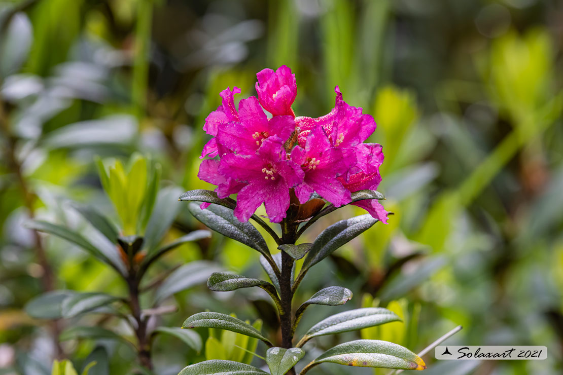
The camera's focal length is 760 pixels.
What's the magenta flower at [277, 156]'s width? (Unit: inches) 1.6
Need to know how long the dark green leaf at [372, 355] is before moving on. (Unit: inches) 1.1
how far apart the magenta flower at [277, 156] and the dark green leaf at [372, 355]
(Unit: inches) 2.0
